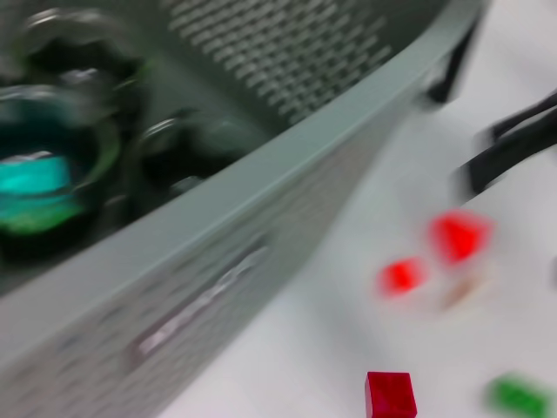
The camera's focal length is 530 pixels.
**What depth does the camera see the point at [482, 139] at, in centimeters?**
roughly 45.0 cm

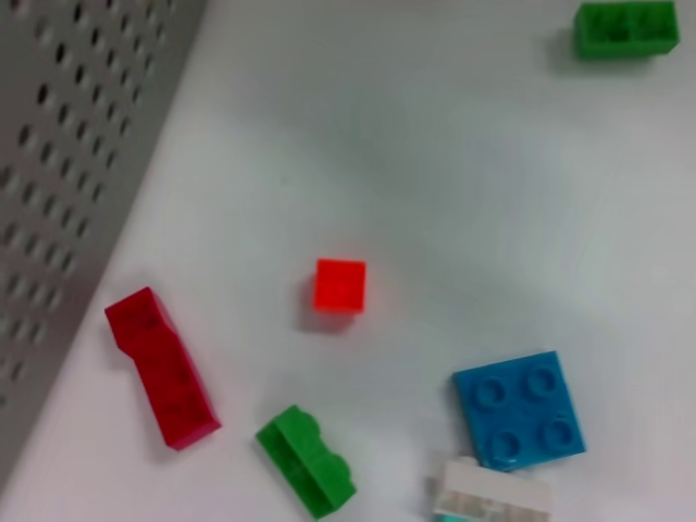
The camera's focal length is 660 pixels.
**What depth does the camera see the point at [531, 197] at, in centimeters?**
roughly 22.4 cm

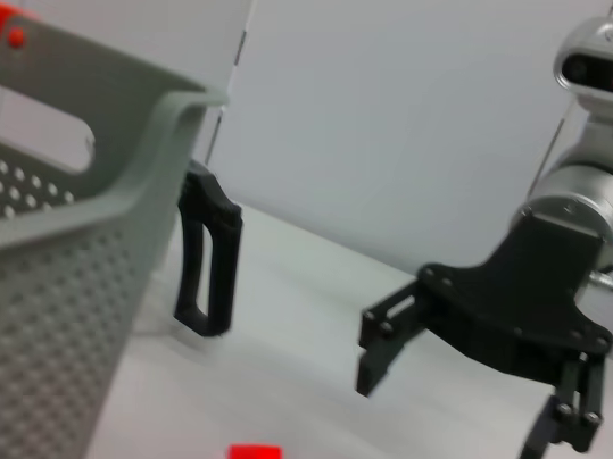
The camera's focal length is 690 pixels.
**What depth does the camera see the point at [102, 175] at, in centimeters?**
roughly 32.8 cm

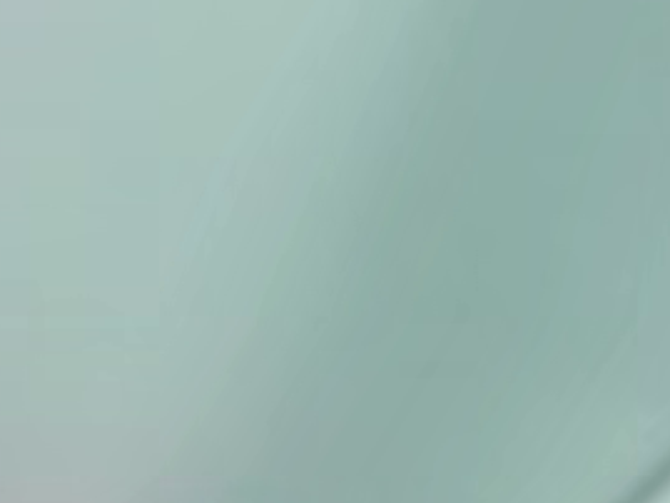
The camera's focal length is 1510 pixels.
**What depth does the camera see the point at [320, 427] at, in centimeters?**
roughly 55.7 cm

